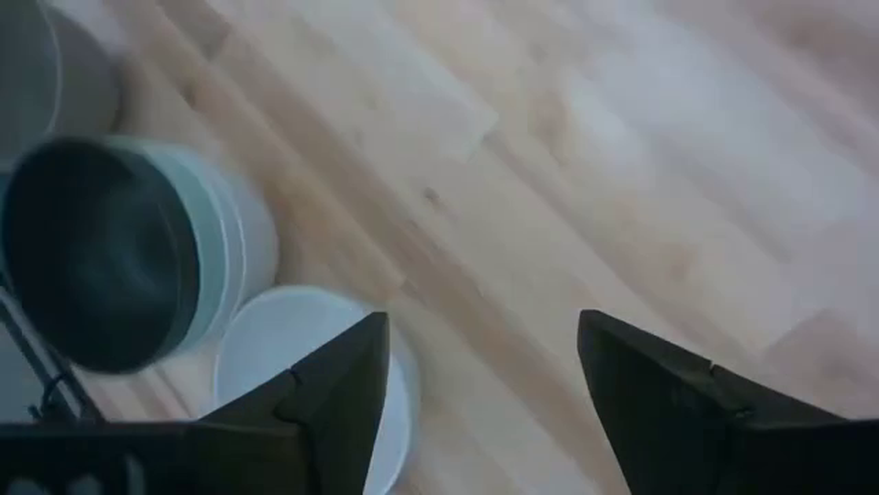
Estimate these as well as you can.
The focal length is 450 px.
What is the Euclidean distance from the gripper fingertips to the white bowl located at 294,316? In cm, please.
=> 23.3 cm
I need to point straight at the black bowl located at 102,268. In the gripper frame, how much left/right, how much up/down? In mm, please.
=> 255 mm left; 69 mm down
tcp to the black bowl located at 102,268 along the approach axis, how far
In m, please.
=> 0.197 m
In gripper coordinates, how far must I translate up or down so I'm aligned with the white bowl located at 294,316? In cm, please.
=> 9.8 cm down
